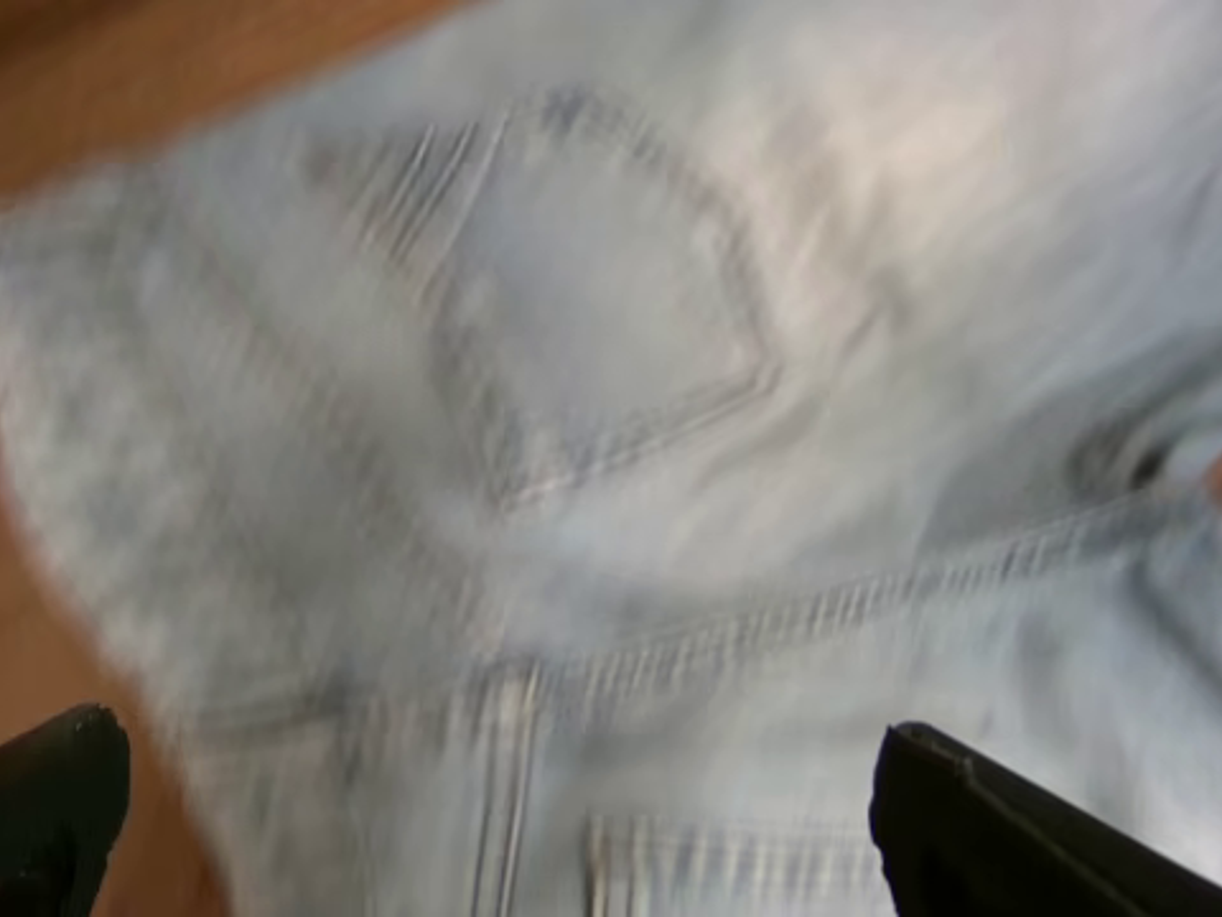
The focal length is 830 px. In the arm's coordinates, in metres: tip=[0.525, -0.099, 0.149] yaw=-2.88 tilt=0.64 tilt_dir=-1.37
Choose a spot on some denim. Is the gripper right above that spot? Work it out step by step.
Denim: pixel (625, 393)
Going straight down, the gripper lands at: (475, 669)
Error right in the picture ≈ 0.046 m
Error up in the picture ≈ 0.085 m
Picture right, in the arm's axes = (cos(yaw), sin(yaw)) = (cos(-2.88), sin(-2.88)) = (-0.966, -0.259)
Picture up, in the arm's axes = (-sin(yaw), cos(yaw)) = (0.259, -0.966)
Move = error right × picture right + error up × picture up = 0.046 × (-0.966, -0.259) + 0.085 × (0.259, -0.966) = (-0.022, -0.094) m
Target = tip + move = (0.525, -0.099) + (-0.022, -0.094) = (0.503, -0.193) m
Length of the move = √((-0.022)² + (-0.094)²) = 0.097 m
Lined up (within 0.02 m)? 0.097 ≥ 0.02, so no
